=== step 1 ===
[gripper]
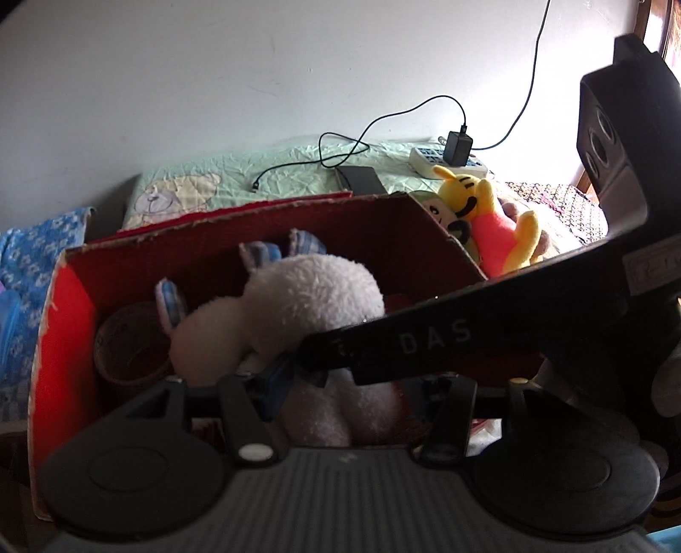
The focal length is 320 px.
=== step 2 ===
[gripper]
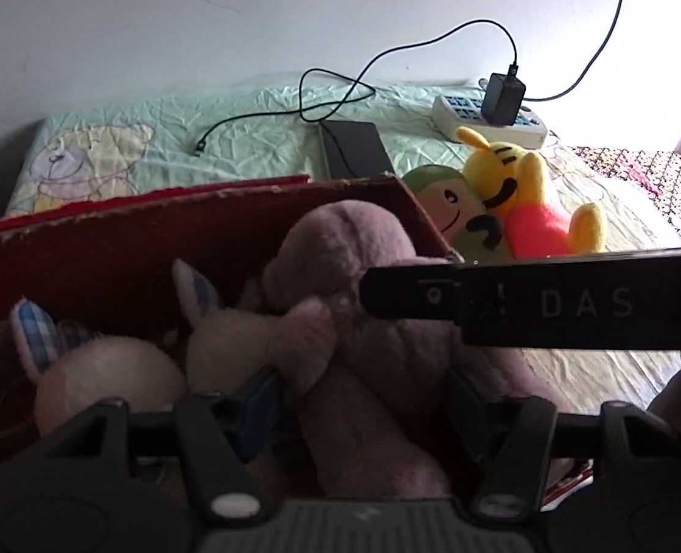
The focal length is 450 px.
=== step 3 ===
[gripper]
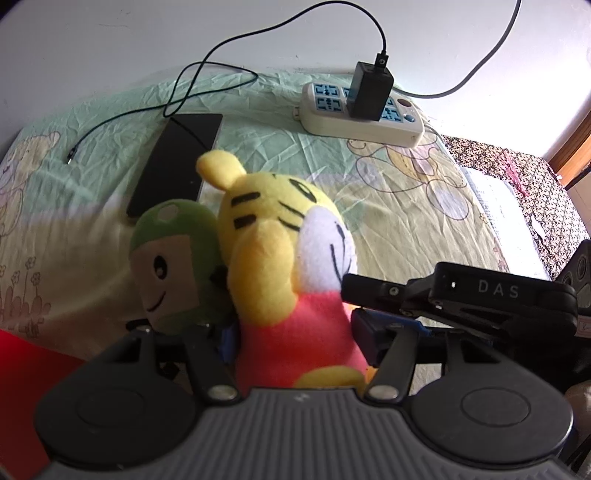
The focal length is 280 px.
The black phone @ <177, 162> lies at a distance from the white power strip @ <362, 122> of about 0.218 m.
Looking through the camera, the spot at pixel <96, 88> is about 0.309 m away.
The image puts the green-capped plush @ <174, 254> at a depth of 0.145 m.
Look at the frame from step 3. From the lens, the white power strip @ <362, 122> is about 0.304 m away.
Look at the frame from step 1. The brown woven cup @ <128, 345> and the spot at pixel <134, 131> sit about 0.448 m from each other.
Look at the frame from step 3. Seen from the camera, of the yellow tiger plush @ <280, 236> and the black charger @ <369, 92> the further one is the black charger.
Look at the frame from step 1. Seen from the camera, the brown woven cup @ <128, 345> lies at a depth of 0.228 m.
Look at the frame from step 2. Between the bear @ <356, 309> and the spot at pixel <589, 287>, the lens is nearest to the spot at pixel <589, 287>.
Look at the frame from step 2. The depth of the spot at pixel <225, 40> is 0.541 m.
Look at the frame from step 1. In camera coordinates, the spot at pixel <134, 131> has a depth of 0.440 m.
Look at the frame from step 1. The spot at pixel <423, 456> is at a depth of 0.059 m.
